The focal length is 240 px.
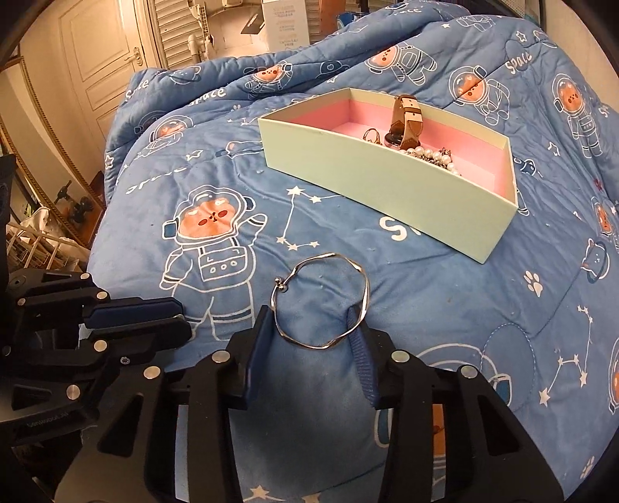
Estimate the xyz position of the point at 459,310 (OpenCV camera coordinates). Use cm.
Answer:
(8.4, 3.4, 11.0)

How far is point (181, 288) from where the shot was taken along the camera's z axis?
0.425 feet

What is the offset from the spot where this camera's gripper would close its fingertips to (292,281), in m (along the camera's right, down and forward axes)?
(-0.010, -0.019, 0.001)

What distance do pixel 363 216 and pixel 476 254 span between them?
8.1 cm

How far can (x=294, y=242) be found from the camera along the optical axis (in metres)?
0.15

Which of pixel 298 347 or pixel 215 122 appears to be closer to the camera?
pixel 298 347

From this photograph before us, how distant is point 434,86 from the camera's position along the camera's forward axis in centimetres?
26.2

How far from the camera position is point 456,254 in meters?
0.13

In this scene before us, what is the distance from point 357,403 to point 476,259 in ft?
0.37

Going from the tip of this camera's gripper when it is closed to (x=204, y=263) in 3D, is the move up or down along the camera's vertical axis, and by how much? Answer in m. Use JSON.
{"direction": "up", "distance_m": 0.028}

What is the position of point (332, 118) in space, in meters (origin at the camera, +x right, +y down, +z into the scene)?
(0.028, -0.155, 0.250)

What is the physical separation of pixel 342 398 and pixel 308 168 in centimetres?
15.6

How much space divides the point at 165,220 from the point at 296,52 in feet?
1.33

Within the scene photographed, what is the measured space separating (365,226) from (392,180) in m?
0.04

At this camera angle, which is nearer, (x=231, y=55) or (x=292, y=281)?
(x=292, y=281)

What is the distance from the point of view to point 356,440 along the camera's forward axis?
78mm

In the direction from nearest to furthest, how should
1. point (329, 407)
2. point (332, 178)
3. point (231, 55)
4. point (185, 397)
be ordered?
point (185, 397), point (329, 407), point (332, 178), point (231, 55)

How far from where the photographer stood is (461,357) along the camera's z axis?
0.10m

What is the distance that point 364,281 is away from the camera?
0.13 m

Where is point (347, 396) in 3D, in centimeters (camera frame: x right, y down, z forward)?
(1.7, 6.6, 9.2)

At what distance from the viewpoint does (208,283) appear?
13.1 centimetres

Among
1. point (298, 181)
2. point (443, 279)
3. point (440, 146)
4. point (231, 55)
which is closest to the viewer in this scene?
point (443, 279)

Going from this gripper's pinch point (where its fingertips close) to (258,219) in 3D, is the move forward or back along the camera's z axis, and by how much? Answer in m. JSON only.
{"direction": "forward", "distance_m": 0.032}

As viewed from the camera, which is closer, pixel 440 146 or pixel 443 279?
pixel 443 279

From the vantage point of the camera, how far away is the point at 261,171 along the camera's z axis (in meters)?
0.20

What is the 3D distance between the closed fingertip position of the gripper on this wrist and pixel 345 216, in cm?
7.0

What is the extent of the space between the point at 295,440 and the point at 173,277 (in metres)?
0.12
